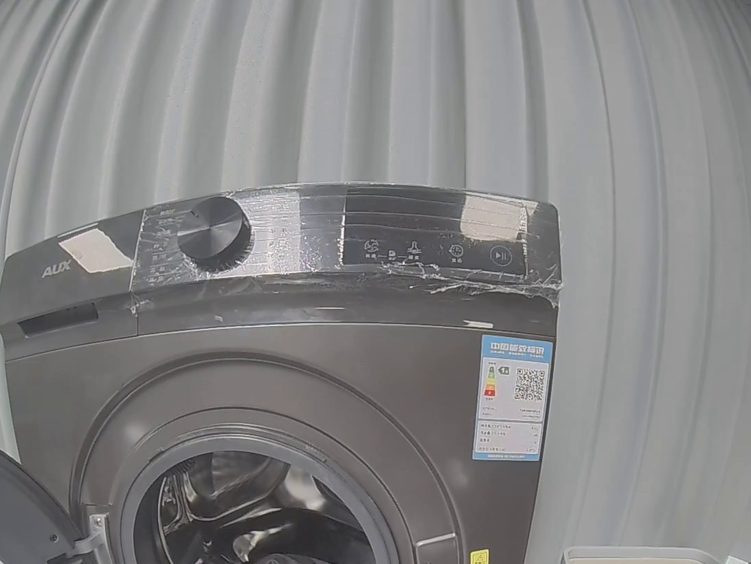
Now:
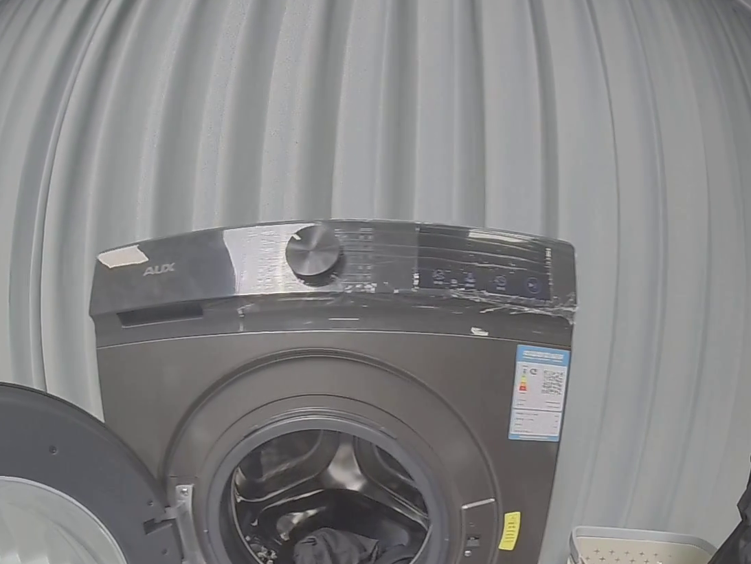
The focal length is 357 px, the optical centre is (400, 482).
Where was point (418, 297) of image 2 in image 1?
[345, 277]
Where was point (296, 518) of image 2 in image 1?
[255, 537]
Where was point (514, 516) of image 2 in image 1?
[482, 555]
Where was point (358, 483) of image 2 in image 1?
[318, 501]
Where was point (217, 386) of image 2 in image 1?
[119, 400]
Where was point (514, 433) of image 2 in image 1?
[480, 452]
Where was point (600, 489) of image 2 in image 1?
[596, 499]
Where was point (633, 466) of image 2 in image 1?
[631, 475]
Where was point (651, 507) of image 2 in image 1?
[650, 518]
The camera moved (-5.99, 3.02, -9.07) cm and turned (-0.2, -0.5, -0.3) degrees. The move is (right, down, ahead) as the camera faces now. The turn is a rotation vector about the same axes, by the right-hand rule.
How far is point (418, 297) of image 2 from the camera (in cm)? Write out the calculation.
Match in image 1: (345, 277)
Lens distortion: too large to triangulate
Estimated depth: about 35.3 cm
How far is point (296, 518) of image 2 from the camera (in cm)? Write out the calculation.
Match in image 1: (255, 537)
Lens distortion: too large to triangulate
Estimated depth: about 77.6 cm
